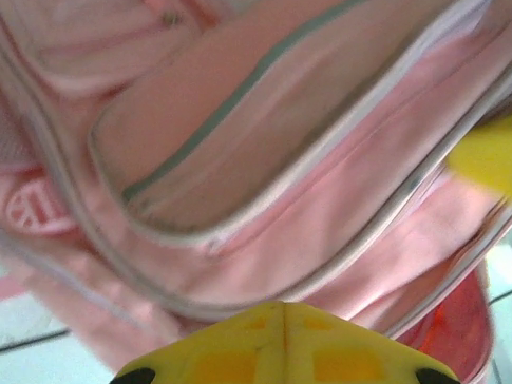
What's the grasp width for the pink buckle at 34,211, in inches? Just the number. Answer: 1.1
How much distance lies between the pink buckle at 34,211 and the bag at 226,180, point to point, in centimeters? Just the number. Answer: 12.2
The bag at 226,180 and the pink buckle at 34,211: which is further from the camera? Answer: pink buckle
